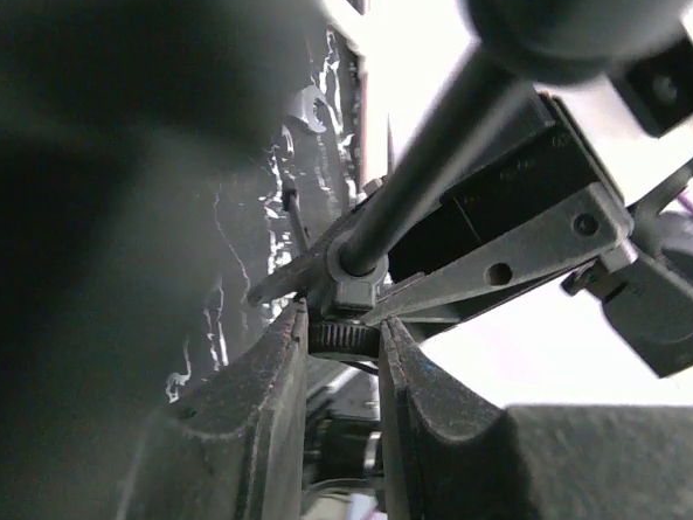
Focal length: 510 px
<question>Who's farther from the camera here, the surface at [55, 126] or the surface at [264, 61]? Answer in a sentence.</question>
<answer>In terms of distance to the camera, between the surface at [55, 126] and the surface at [264, 61] the larger belongs to the surface at [264, 61].</answer>
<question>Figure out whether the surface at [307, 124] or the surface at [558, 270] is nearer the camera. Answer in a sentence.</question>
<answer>For the surface at [558, 270] versus the surface at [307, 124], closer to the camera is the surface at [558, 270].</answer>
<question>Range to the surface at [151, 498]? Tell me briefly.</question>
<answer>The surface at [151, 498] is at a depth of 0.041 meters.</answer>
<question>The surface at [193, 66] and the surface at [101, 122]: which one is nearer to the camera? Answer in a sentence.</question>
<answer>Depth-wise, of the surface at [193, 66] and the surface at [101, 122], the nearer is the surface at [101, 122].</answer>
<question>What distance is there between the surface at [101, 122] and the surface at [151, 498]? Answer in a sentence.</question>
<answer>Taking depth into account, the surface at [101, 122] and the surface at [151, 498] are 0.284 meters apart.</answer>
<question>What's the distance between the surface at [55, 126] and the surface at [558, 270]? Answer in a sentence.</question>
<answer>Going straight from the surface at [55, 126] to the surface at [558, 270] covers 0.247 meters.</answer>
